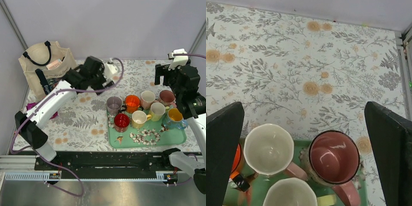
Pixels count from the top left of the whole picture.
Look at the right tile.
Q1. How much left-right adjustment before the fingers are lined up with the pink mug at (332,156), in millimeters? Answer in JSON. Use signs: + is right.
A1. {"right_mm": 60}

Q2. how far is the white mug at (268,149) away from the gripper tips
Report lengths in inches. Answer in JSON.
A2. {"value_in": 12.0}

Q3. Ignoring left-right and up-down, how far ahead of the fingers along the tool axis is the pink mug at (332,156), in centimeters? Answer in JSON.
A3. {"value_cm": 10.3}

